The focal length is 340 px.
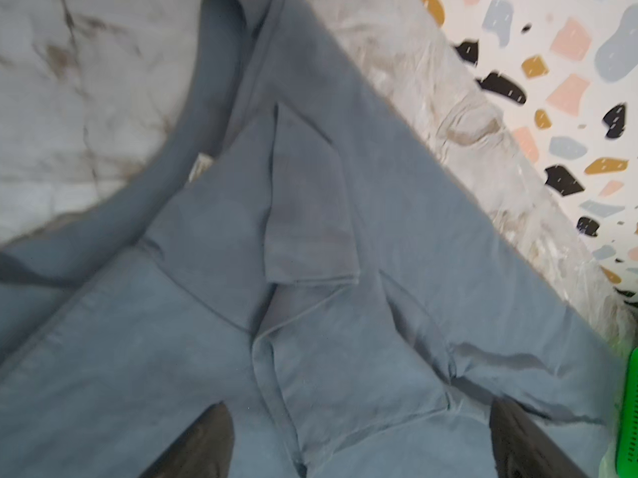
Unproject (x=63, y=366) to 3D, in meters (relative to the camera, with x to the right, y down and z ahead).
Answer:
(-0.105, 0.049, 0.158)

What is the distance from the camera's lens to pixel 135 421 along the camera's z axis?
0.17m

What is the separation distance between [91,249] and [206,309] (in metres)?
0.06

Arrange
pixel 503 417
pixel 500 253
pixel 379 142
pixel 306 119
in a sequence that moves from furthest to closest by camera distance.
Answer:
1. pixel 500 253
2. pixel 379 142
3. pixel 306 119
4. pixel 503 417

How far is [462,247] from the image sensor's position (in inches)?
10.95

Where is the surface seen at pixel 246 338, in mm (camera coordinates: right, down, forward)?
(-38, 51, 194)

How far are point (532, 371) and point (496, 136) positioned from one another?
0.778ft

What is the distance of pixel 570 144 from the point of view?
1.063 ft

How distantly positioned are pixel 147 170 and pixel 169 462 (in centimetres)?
12.8

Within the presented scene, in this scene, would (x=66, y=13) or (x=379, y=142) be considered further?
(x=379, y=142)

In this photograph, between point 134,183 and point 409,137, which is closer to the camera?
point 134,183

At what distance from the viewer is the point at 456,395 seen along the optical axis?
0.28 metres

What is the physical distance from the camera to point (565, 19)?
231 millimetres

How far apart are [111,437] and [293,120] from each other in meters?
0.17

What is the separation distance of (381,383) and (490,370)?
133mm

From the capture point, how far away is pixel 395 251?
243mm

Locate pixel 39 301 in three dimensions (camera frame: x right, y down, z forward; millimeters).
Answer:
(-112, 23, 155)

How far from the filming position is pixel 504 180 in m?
0.31

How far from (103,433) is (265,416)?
0.245 feet

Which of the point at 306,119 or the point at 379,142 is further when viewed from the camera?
the point at 379,142

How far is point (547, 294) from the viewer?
0.35 meters

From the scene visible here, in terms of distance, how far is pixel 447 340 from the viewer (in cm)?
27.1

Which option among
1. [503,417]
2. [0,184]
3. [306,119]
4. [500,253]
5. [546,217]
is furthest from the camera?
[546,217]
